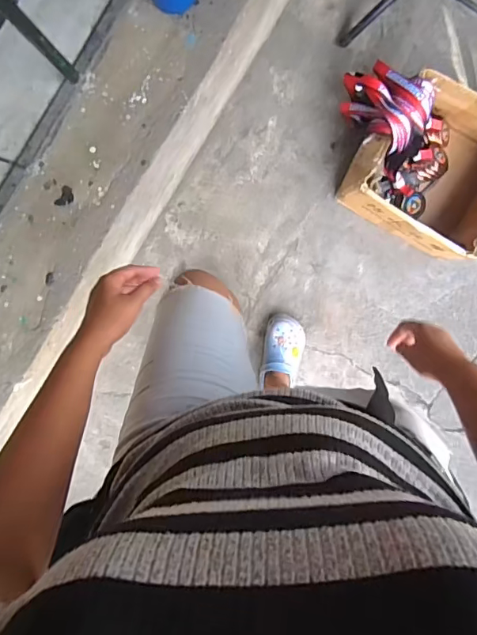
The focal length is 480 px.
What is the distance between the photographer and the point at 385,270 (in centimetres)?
132.7

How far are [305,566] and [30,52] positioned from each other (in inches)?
39.89

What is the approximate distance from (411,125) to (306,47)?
1.287ft

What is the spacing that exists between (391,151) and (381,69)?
20.1 cm

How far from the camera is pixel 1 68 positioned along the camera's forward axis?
2.965 ft

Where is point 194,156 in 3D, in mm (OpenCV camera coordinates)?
(-118, -445, 1274)

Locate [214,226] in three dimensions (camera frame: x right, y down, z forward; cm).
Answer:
(-6.6, -26.0, 132.8)

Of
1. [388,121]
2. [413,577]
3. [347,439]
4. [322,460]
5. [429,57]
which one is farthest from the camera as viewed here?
[429,57]

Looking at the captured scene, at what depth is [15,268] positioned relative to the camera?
0.982 meters

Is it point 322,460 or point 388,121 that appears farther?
point 388,121

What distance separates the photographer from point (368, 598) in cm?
19.9

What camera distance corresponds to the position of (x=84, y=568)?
0.713 feet

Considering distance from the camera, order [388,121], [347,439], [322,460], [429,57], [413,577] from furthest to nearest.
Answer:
[429,57] → [388,121] → [347,439] → [322,460] → [413,577]

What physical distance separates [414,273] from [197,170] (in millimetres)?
677

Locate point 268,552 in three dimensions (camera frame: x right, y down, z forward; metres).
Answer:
(0.014, 0.101, 0.226)

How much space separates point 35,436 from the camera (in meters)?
0.453

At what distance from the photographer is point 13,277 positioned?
984mm

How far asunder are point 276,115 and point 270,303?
524mm

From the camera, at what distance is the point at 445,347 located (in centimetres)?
55.7

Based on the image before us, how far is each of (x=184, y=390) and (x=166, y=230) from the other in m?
0.822

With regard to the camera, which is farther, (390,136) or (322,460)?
(390,136)

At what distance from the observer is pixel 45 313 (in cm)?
98.5
